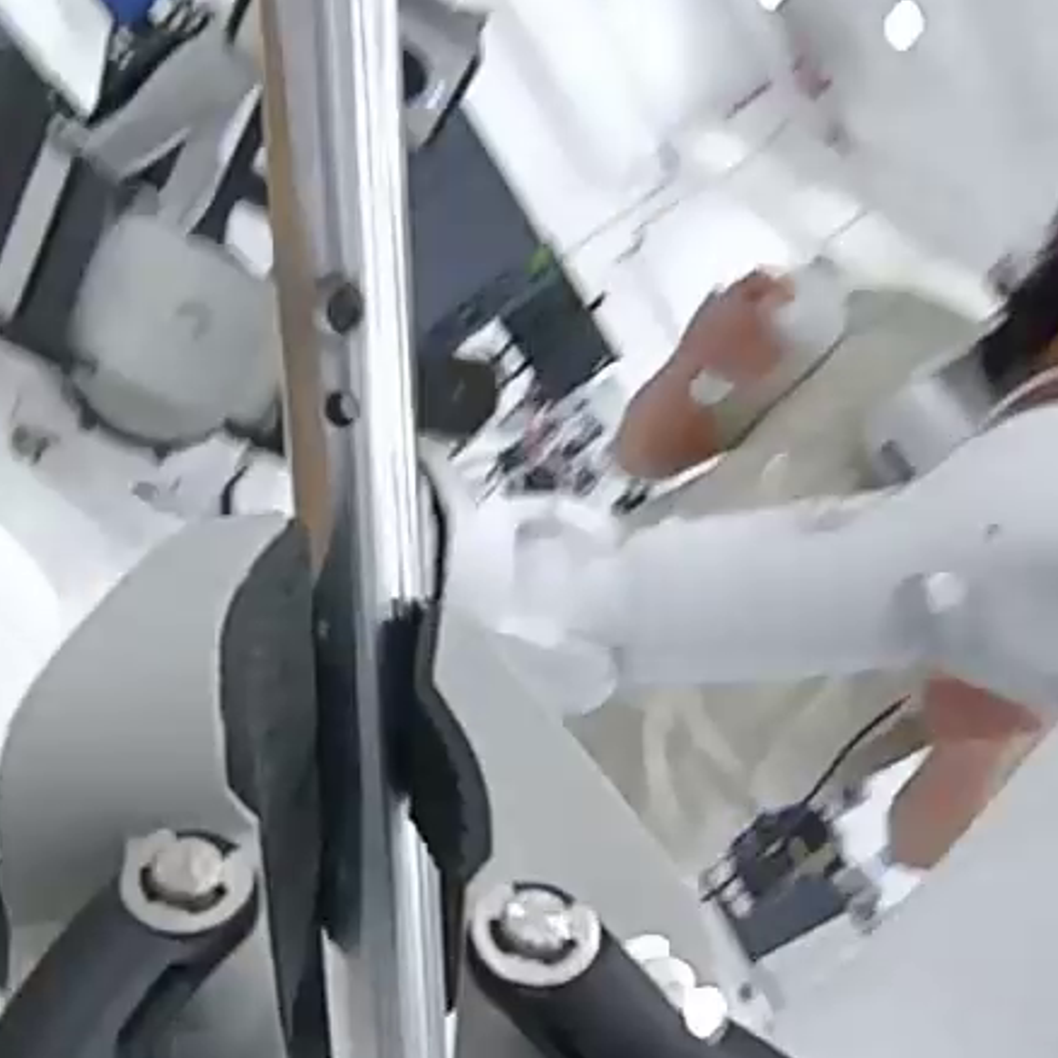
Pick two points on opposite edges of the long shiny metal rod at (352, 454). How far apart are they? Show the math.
Real span ~ 1.4 cm
Endpoints: (290, 459), (415, 451)
Apparent span = sqrt((415 - 290)**2 + (459 - 451)**2) = 125 px
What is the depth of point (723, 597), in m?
0.60
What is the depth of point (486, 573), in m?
0.62
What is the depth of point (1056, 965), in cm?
35.5
